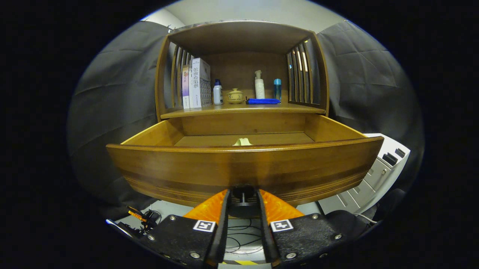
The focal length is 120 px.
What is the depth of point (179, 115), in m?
0.33
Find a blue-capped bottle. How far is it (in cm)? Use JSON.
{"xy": [277, 88], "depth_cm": 52.5}
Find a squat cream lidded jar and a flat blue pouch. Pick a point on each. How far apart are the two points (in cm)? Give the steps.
Squat cream lidded jar: at (235, 95), depth ≈ 51.3 cm
Flat blue pouch: at (263, 101), depth ≈ 48.7 cm
Offset across the image ≈ 12.5 cm
Depth offset = 51.3 − 48.7 = 2.6 cm
Total distance = √(offset across the image² + depth offset²) = √(12.5² + 2.6²) = 12.8 cm
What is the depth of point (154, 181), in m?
0.15
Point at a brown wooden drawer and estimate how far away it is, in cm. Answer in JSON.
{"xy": [243, 168], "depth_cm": 13.0}
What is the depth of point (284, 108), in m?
0.32
